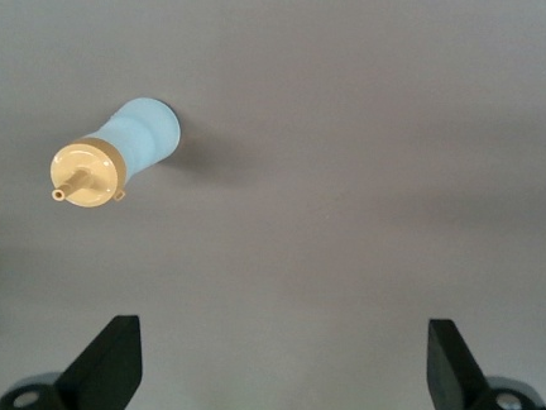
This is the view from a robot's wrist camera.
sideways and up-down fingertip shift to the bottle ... left 16.6 cm / up 1.9 cm
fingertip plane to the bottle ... 22.2 cm
